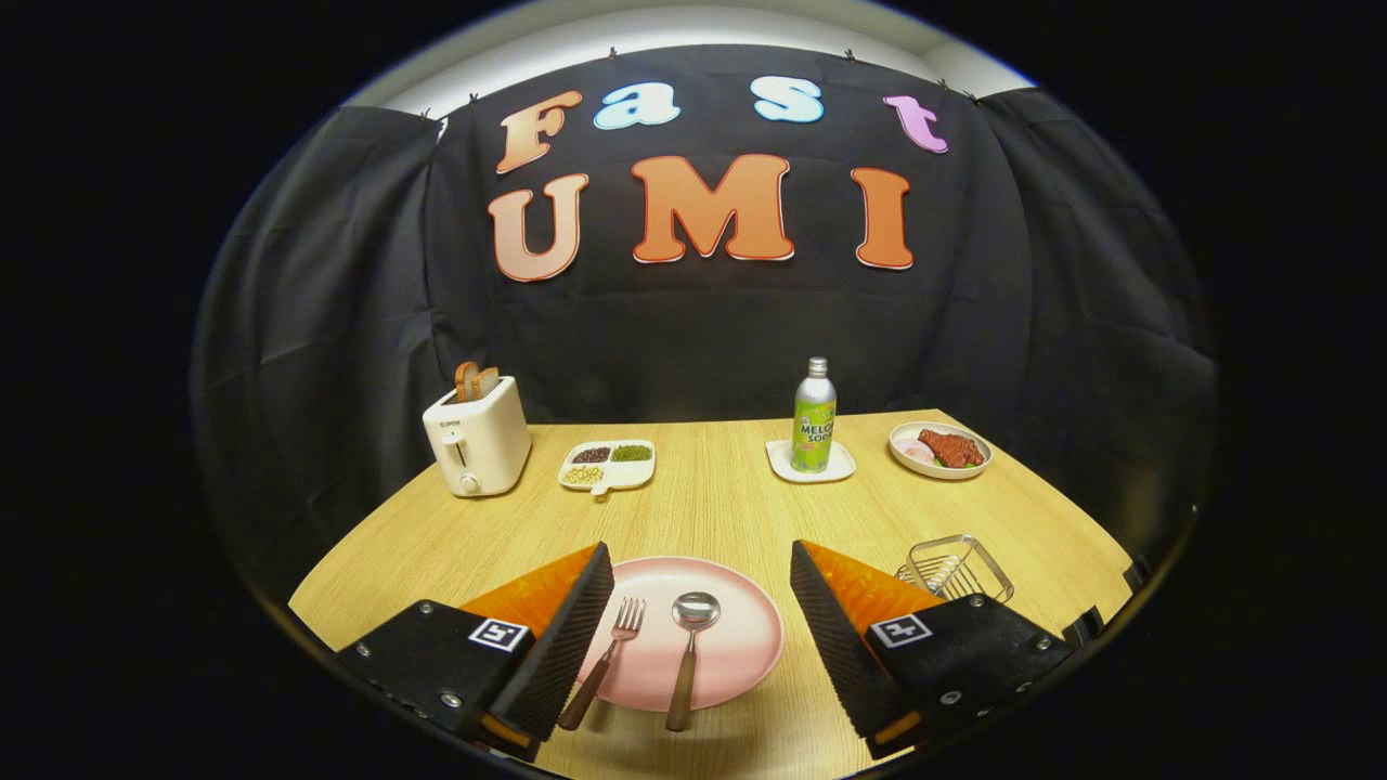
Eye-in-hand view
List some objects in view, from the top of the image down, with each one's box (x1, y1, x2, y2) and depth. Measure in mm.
1. orange letter: [632, 154, 794, 263]; 622 mm
2. orange letter: [851, 168, 913, 271]; 655 mm
3. orange letter: [488, 173, 588, 282]; 703 mm
4. green bottle: [790, 358, 837, 473]; 472 mm
5. white toaster: [423, 376, 532, 497]; 433 mm
6. brown fried meat: [918, 429, 983, 468]; 472 mm
7. white divided plate: [558, 440, 656, 496]; 513 mm
8. white divided plate: [766, 440, 856, 483]; 524 mm
9. metal wire basket: [896, 534, 1014, 602]; 278 mm
10. pink plate: [579, 557, 783, 712]; 224 mm
11. fork: [557, 597, 646, 730]; 269 mm

